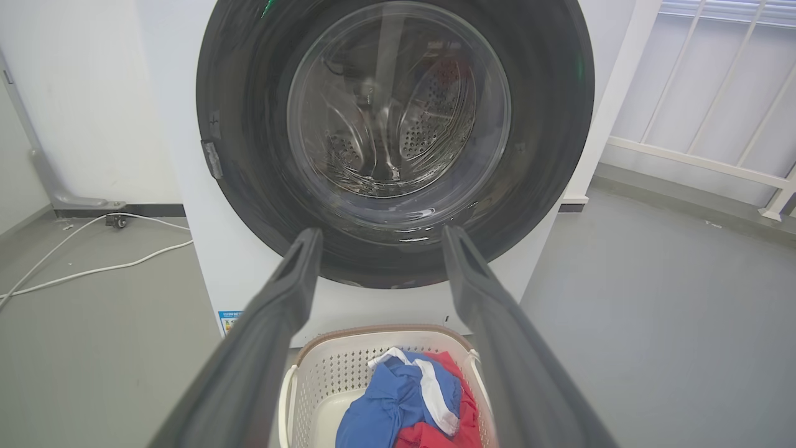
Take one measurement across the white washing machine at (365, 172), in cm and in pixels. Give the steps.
Physical size ≈ 54.7 cm
Edges: (176, 172), (571, 172)
Size in the image = 571 − 176 = 395 px
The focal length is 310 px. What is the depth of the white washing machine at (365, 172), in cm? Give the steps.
Distance from the camera = focal length × physical size / size in the image = 310 × 54.7 / 395 = 42.9 cm
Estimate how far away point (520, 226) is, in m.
0.467
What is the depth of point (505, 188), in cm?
45.0
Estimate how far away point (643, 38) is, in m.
1.002
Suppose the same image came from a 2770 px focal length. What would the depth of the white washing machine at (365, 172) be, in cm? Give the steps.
Distance from the camera = focal length × physical size / size in the image = 2770 × 54.7 / 395 = 383.6 cm
